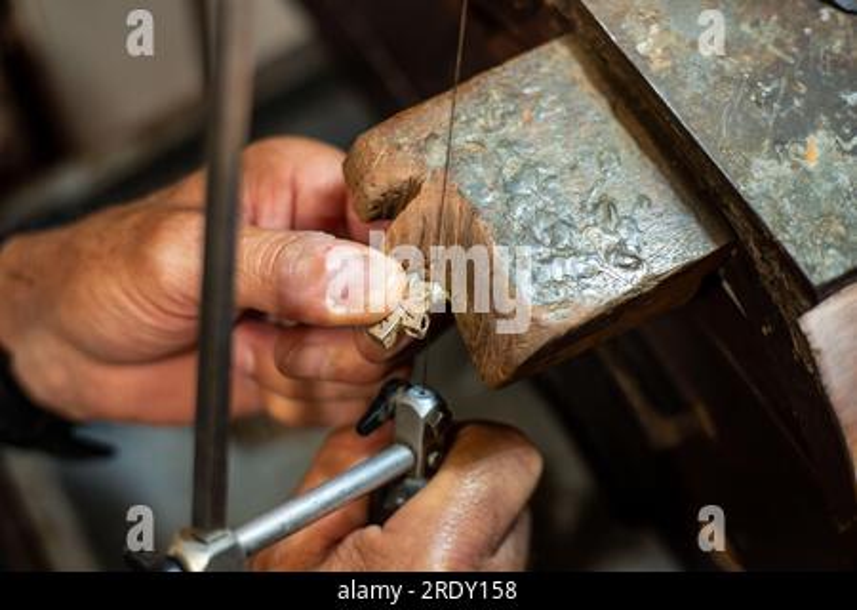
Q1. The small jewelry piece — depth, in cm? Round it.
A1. It's 54 cm away.

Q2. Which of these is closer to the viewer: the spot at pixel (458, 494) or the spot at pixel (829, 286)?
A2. It's the spot at pixel (829, 286).

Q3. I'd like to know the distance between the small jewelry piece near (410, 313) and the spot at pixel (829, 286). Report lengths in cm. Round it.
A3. Straight line: 13 cm.

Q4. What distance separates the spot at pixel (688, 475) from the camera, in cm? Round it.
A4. It's roughly 67 cm from the lens.

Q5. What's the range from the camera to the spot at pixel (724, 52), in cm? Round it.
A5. Maybe 55 cm.

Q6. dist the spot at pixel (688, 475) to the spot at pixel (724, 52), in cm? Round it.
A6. Best guess: 20 cm.

